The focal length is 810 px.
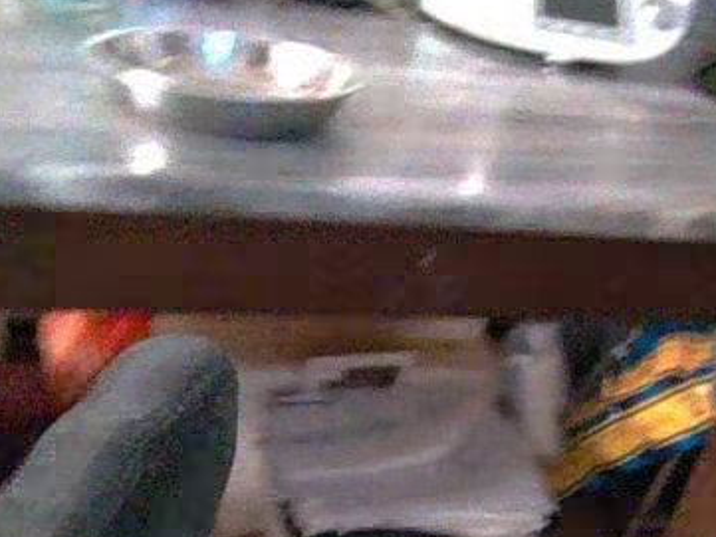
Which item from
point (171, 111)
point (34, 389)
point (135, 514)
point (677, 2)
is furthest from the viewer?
point (34, 389)

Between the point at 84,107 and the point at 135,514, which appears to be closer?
the point at 135,514

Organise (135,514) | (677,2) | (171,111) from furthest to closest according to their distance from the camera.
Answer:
(677,2), (171,111), (135,514)

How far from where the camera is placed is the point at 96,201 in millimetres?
394

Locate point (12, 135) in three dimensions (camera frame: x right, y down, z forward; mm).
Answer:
(-171, -65, 427)

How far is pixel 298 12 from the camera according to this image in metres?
0.86

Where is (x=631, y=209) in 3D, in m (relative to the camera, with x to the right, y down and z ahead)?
(0.157, -0.034, 0.451)

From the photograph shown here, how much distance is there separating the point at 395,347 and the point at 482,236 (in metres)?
0.61

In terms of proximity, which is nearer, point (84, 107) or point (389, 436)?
point (84, 107)

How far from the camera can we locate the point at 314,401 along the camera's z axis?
3.221 ft

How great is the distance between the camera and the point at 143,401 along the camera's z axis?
0.269ft

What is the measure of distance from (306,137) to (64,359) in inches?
24.96

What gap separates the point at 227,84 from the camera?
0.53m

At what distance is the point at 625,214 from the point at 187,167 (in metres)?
0.24

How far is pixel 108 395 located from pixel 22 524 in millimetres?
20

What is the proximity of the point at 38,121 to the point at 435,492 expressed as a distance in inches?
23.46

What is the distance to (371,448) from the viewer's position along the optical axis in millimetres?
912

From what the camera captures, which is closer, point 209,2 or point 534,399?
point 209,2

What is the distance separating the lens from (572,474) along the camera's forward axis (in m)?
1.05

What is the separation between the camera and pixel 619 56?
810 millimetres

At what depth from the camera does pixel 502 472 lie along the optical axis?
0.91 metres

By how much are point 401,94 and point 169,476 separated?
559mm

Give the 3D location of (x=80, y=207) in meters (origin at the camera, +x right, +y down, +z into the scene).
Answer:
(-0.129, -0.028, 0.395)
